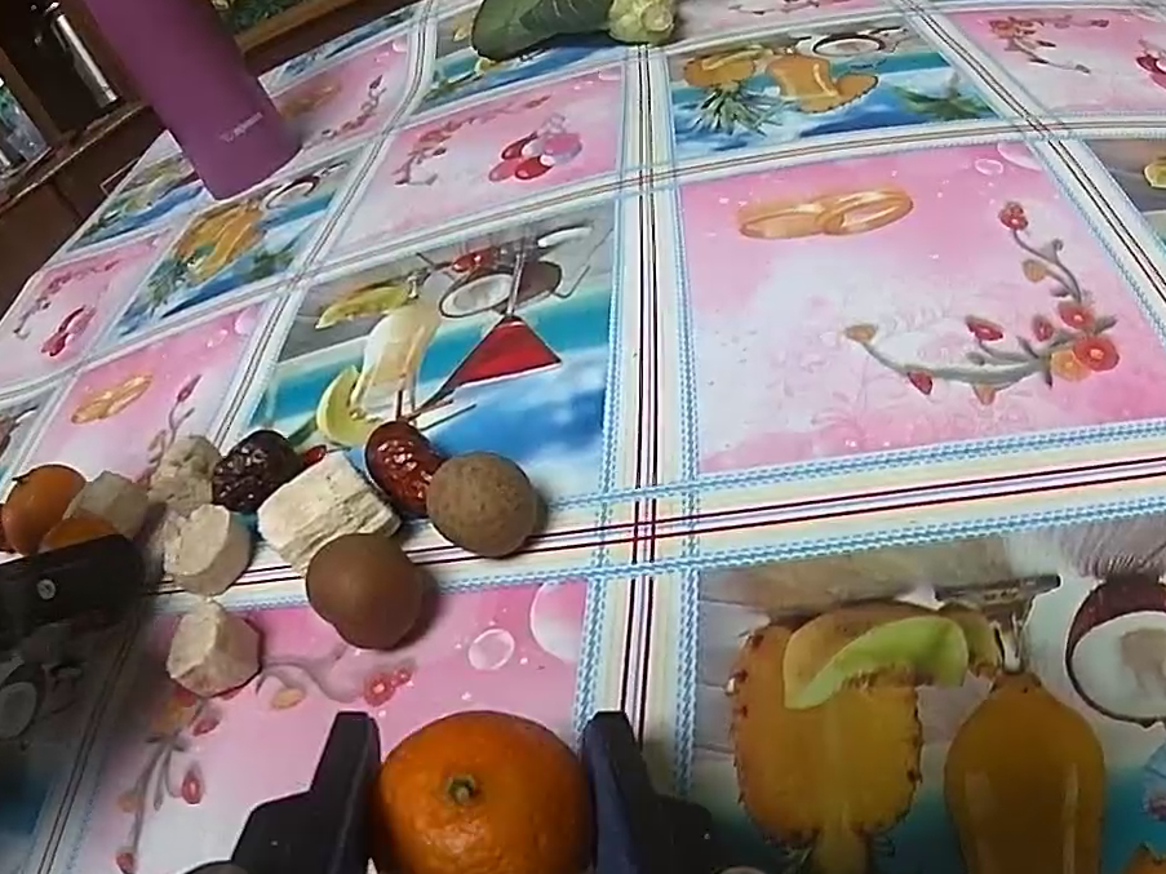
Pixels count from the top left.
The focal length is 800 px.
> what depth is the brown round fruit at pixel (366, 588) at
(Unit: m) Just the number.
0.163
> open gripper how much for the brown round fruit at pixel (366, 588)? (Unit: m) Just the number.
0.026
